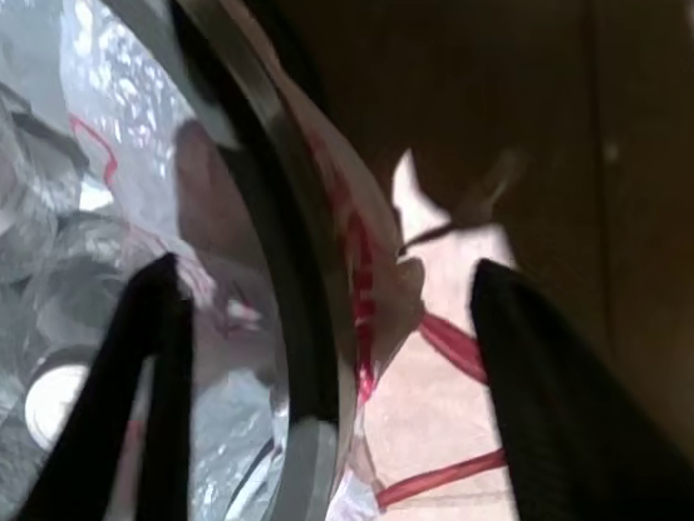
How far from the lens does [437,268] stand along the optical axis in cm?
47.5

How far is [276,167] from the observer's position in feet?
0.51

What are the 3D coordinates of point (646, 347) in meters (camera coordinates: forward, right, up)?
(0.478, 0.169, -0.050)

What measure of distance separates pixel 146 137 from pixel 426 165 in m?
0.30

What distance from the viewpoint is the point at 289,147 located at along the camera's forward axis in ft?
0.51

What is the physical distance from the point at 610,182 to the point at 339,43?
0.533ft

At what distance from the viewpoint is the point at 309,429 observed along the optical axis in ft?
0.59

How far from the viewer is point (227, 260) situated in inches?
7.02

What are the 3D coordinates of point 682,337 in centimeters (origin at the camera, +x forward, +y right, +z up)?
(47.5, 18.7, -4.4)

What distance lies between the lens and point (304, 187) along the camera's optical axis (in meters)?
0.16

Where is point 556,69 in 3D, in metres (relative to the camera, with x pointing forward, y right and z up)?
(0.433, 0.105, 0.097)

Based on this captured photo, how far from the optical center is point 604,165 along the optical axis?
44.8 cm

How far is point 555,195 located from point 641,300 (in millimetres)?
80

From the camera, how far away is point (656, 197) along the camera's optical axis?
0.45 meters

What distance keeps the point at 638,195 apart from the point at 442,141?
108 mm

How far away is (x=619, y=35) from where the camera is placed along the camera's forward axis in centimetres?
42.6
